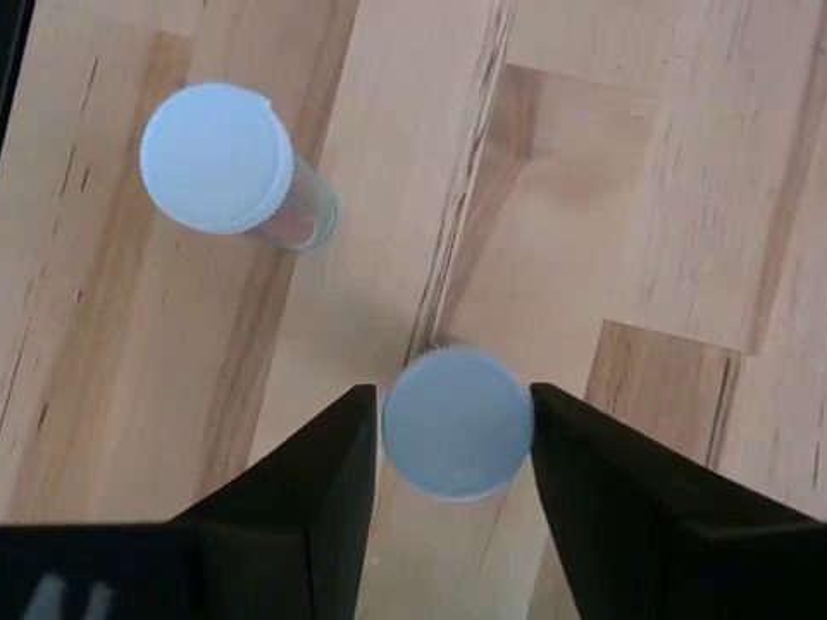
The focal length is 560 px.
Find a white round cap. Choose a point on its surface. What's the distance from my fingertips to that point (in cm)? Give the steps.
Where the fingertips would meet: pixel (462, 404), depth: about 10.9 cm
White round cap: pixel (214, 145), depth: about 9.7 cm
Ahead = object depth - fingertip depth = 9.7 - 10.9 = -1.2 cm
Right of the fingertips: about -4.4 cm
Down from the fingertips: about -4.7 cm
Distance = sqrt(ahead^2 + right^2 + down^2) = sqrt((-1.2)^2 + (-4.4)^2 + (-4.7)^2) = 6.5 cm
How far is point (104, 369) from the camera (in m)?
0.162
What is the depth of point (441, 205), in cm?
15.6
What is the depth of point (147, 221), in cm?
16.1
